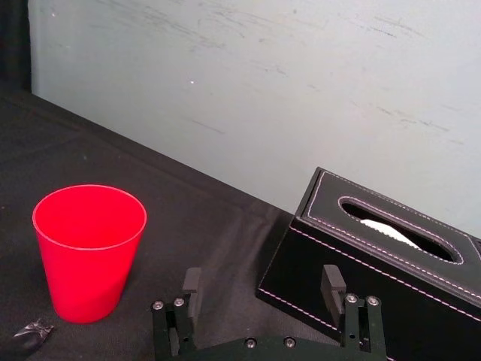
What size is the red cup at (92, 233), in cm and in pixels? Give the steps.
Physical span ~ 9.1 cm
Edge pixels: (81, 185), (111, 309)
Apparent span = sqrt((111 - 81)**2 + (309 - 185)**2) = 128 px
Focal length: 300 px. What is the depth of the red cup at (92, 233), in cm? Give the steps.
Depth = focal length * physical span / apparent span = 300 * 9.1 / 128 = 21.3 cm
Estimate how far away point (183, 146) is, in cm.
76.3
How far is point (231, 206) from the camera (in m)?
0.386
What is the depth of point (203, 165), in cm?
76.8
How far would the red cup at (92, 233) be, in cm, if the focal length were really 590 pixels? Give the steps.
Depth = focal length * physical span / apparent span = 590 * 9.1 / 128 = 41.9 cm
